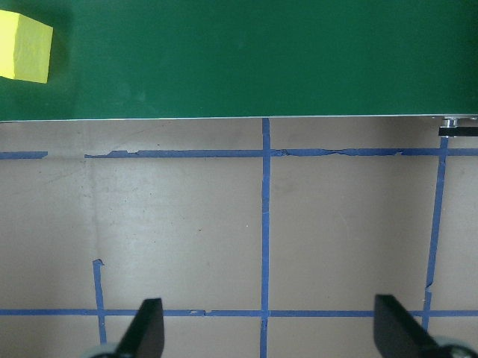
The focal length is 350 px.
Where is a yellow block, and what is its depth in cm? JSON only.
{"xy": [25, 46], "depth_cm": 34.8}
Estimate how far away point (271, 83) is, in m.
0.383
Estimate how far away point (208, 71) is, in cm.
38.1
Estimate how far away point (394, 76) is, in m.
0.382
